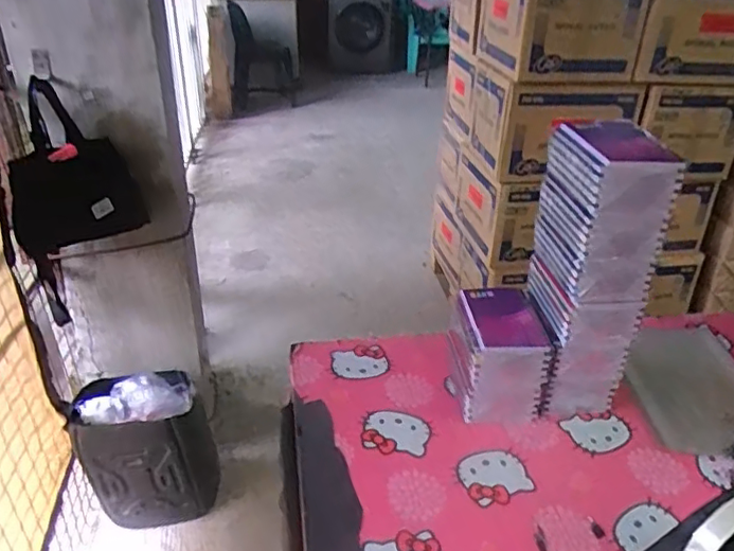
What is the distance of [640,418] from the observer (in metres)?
0.802

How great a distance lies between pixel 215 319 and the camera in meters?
2.724

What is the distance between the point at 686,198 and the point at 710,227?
18.1 cm

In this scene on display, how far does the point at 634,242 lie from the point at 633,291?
65mm

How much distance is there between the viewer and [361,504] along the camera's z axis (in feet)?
2.174

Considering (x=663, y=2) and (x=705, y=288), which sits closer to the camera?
(x=663, y=2)

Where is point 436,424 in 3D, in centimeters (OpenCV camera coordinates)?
(8.7, 18.5, 77.4)

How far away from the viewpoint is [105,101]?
54.89 inches

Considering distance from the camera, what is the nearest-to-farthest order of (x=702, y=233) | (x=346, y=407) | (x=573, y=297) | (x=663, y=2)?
1. (x=573, y=297)
2. (x=346, y=407)
3. (x=663, y=2)
4. (x=702, y=233)

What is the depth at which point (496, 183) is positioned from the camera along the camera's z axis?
2103mm

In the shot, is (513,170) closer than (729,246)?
Yes

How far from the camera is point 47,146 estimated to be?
135.1 cm

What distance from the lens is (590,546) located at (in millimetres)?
624

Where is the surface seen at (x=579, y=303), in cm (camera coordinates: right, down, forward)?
(24.2, 3.2, 70.9)

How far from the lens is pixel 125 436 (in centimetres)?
153.2

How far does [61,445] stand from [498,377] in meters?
1.230

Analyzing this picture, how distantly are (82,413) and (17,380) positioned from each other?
12.58 inches

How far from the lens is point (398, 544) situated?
24.44 inches

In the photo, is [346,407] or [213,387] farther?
[213,387]

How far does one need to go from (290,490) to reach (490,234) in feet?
5.249

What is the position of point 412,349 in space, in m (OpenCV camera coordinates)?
(0.065, 0.105, 0.891)

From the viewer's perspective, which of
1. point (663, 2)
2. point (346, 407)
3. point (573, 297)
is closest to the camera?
point (573, 297)

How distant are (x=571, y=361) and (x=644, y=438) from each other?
0.450 feet
